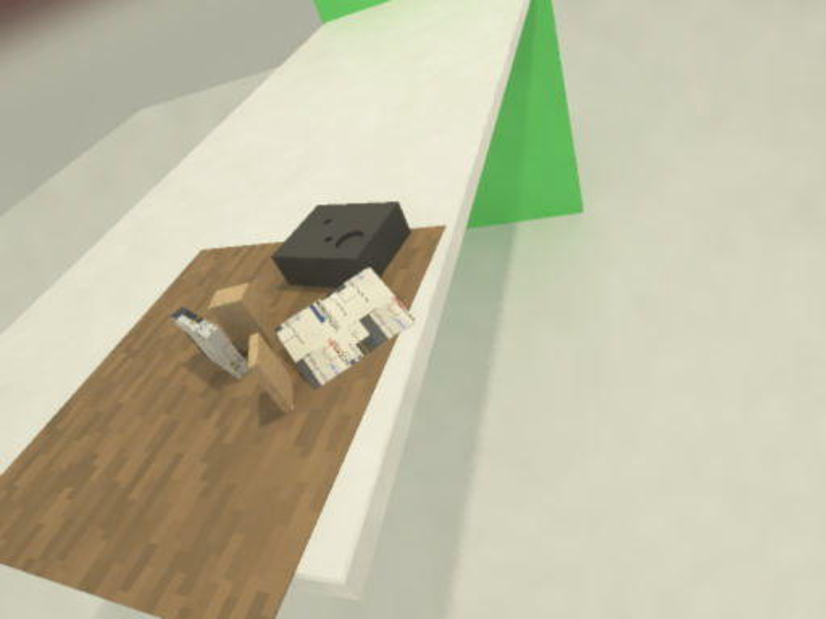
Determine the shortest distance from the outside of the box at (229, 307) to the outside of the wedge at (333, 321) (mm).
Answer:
approx. 18mm
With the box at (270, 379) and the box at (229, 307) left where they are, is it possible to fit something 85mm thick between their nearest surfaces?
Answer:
nope
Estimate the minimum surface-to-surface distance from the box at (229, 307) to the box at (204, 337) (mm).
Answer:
approx. 9mm
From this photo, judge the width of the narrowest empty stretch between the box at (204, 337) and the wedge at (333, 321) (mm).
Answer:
approx. 36mm
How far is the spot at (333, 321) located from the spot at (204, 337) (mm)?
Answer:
approx. 108mm
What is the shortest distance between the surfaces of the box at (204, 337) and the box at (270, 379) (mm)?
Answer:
approx. 46mm
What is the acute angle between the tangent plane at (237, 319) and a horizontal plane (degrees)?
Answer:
approx. 90 degrees
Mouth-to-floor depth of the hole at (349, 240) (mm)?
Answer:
approx. 6mm
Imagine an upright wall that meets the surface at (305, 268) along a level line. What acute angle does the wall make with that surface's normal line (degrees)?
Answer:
approx. 90 degrees
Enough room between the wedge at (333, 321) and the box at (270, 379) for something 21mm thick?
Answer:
nope
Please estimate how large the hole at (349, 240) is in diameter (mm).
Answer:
approx. 30mm
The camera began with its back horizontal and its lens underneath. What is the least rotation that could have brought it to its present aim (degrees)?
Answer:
approx. 52 degrees
